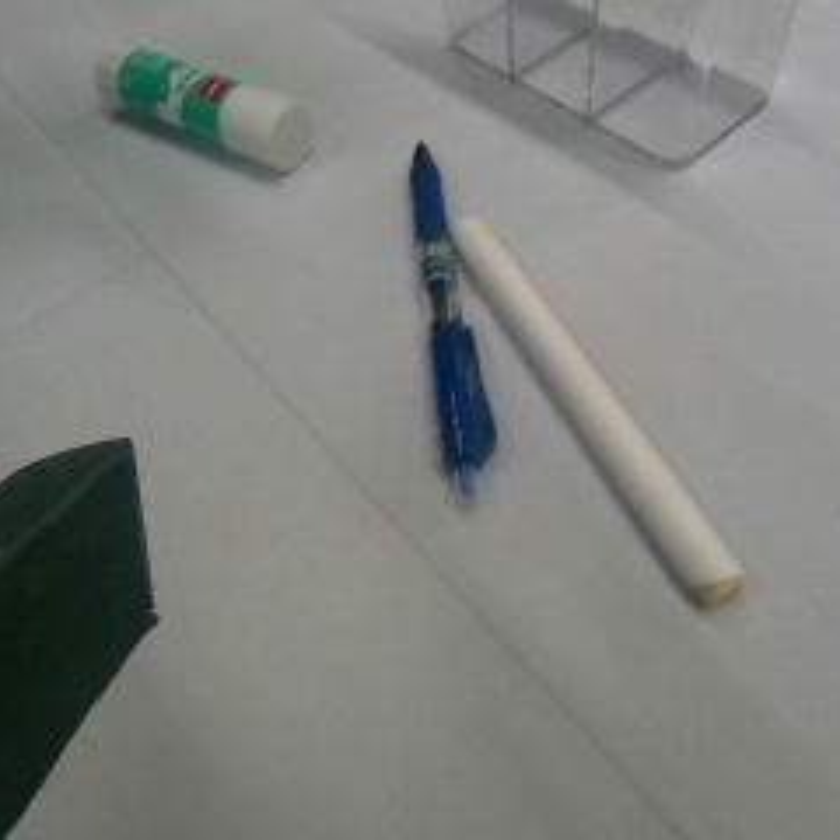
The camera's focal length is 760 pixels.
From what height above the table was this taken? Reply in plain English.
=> The lens's height over the table is 18.8 cm.
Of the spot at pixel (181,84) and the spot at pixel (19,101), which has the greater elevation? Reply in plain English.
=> The one that's higher is the spot at pixel (181,84).
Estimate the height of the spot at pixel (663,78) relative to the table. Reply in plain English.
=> Relative to the table, the height of the spot at pixel (663,78) is 3.4 cm.
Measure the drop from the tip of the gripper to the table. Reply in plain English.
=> The fingertips are 8.9 cm off the table.
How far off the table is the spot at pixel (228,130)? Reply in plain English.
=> The spot at pixel (228,130) is 1.7 cm above the table.
